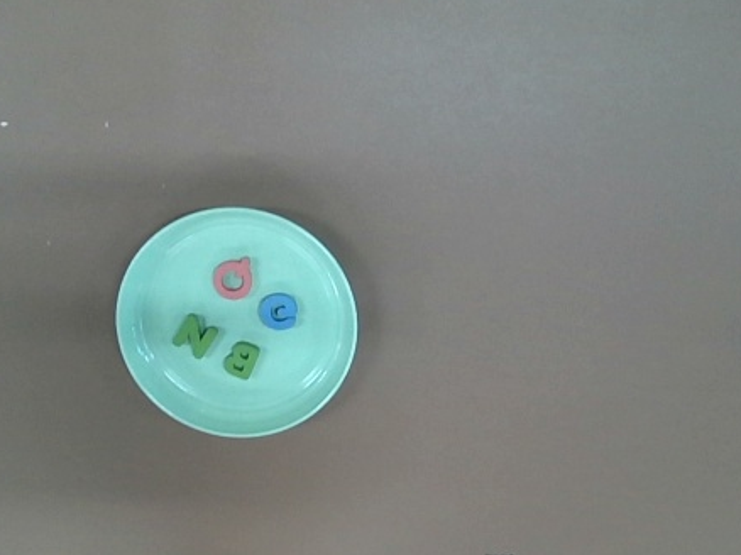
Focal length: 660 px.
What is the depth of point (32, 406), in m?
0.590
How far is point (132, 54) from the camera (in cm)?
50.0
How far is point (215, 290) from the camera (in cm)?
55.1
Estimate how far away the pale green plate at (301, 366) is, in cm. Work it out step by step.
Physical size: about 19.7 cm
Opposite edges: (117, 322), (356, 322)
Size in the image = 356 - 117 = 239 px
Depth = focal length * physical size / size in the image = 660 * 19.7 / 239 = 54.4 cm
